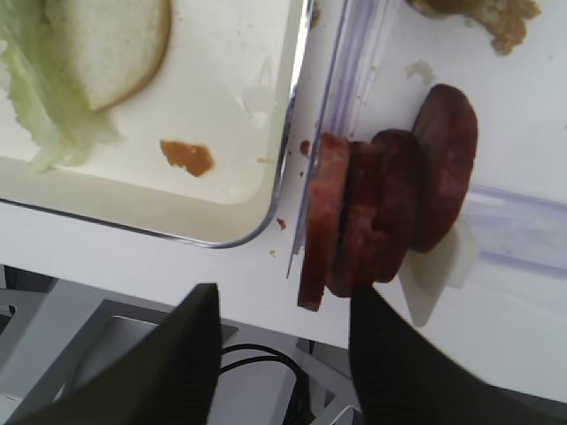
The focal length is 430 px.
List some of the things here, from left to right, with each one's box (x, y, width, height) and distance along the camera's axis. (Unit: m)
green lettuce leaf: [0, 0, 118, 172]; 0.180 m
white tray: [0, 0, 311, 247]; 0.186 m
clear plastic container: [321, 0, 246, 277]; 0.174 m

